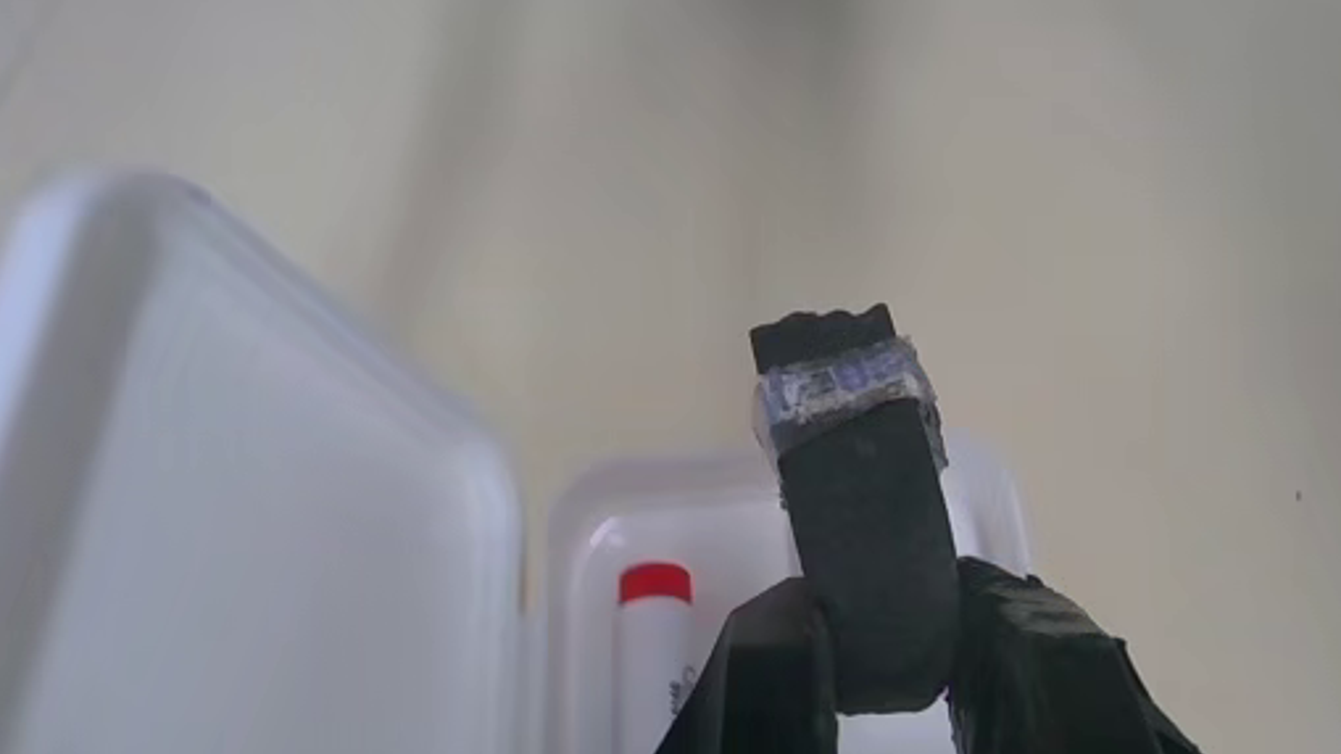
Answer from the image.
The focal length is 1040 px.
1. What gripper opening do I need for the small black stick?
1.3 centimeters.
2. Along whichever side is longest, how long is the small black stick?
3.5 centimeters.
